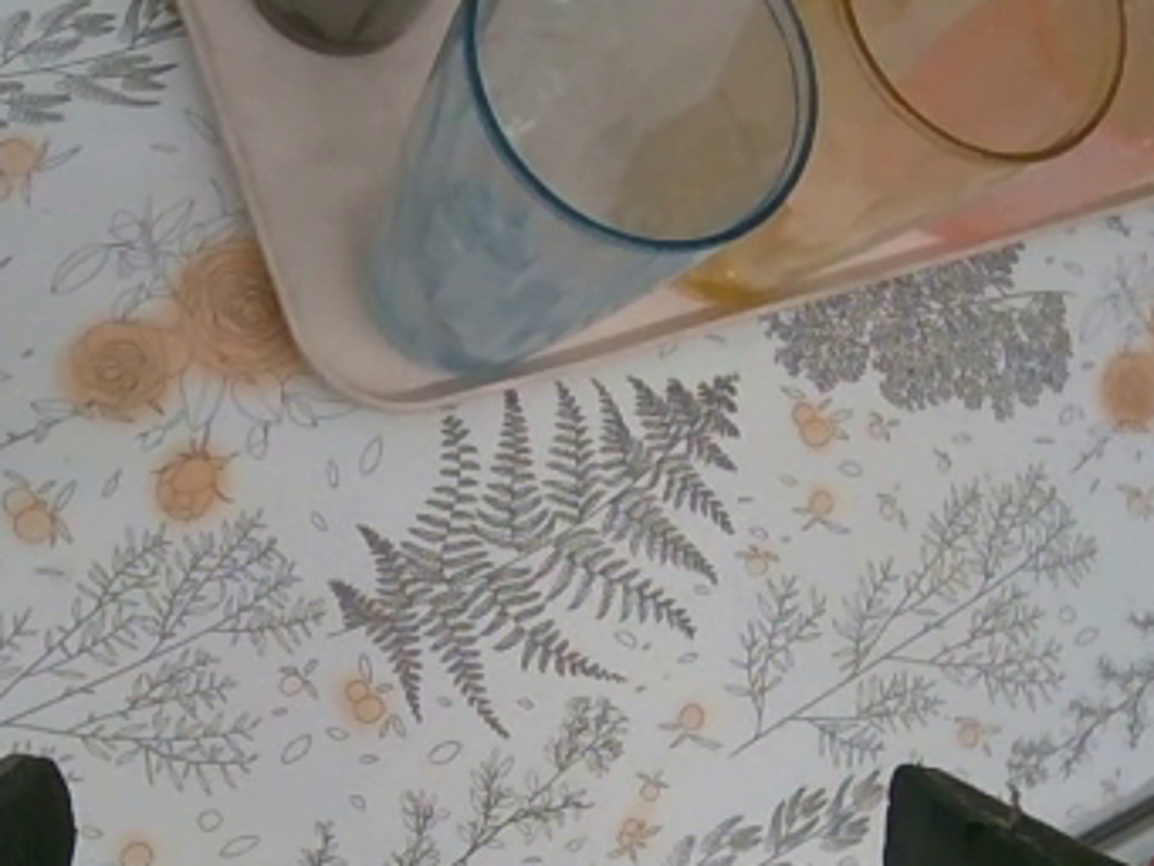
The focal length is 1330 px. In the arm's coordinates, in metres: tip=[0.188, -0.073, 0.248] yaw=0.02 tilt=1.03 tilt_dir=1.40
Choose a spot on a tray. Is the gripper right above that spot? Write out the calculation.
Tray: at (309, 184)
Going straight down, the gripper lands at: (227, 791)
Gap right in the image ≈ 0.020 m
Gap up in the image ≈ 0.184 m
Image right, in the arm's axes = (cos(yaw), sin(yaw)) = (cos(0.02), sin(0.02)) = (1.000, 0.020)
Image up, in the arm's axes = (-sin(yaw), cos(yaw)) = (-0.020, 1.000)
Move = gap right · image right + gap up · image up = 0.020 · (1.000, 0.020) + 0.184 · (-0.020, 1.000) = (0.016, 0.184) m
Target = tip + move = (0.188, -0.073) + (0.016, 0.184) = (0.204, 0.111) m
Distance to move = √(0.016² + 0.184²) = 0.185 m
Lined up (within 0.02 m)? 0.185 ≥ 0.02, so no
